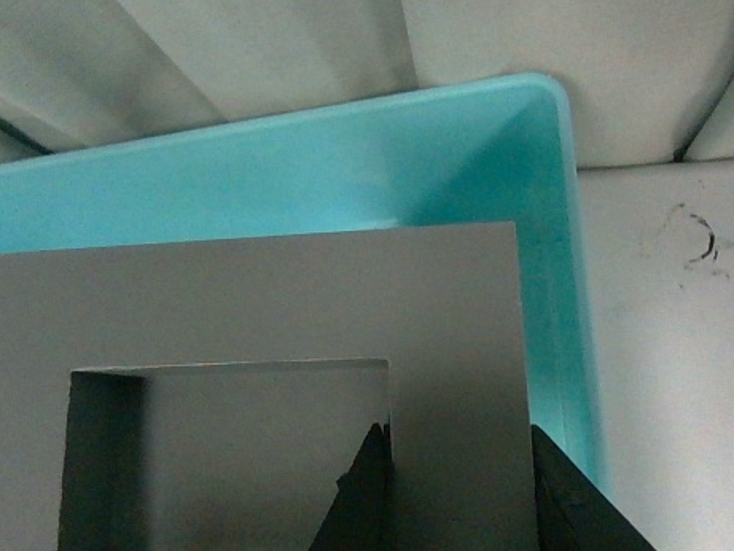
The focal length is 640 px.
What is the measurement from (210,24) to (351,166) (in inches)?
3.23

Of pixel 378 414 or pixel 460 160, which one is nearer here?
pixel 378 414

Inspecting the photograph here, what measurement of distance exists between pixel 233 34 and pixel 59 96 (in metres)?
0.083

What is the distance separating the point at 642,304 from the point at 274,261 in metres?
0.232

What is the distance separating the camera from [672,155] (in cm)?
29.7

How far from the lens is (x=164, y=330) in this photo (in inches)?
3.76

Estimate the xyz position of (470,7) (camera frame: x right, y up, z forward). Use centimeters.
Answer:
(3.0, 7.9, 18.8)

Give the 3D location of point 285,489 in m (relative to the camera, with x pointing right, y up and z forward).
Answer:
(-0.013, -0.034, 0.101)

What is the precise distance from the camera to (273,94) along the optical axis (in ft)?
0.794

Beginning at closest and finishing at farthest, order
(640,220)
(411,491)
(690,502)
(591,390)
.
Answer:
(411,491) < (591,390) < (690,502) < (640,220)

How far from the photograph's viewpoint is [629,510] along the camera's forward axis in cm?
26.0

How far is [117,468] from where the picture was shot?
10.4 centimetres

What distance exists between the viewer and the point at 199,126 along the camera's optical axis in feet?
0.895

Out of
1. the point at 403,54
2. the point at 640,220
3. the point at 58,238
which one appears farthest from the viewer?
the point at 58,238

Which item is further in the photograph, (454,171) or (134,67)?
(454,171)

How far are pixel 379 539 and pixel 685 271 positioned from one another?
25.4 centimetres

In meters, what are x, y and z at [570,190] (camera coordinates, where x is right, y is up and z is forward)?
(0.064, 0.027, 0.198)

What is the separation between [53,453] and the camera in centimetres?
9.3

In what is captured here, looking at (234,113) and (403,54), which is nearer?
(403,54)

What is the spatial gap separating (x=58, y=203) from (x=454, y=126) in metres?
0.186

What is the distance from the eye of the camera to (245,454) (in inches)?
4.05

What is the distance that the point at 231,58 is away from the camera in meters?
0.220

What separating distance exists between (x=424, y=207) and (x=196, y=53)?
124 millimetres
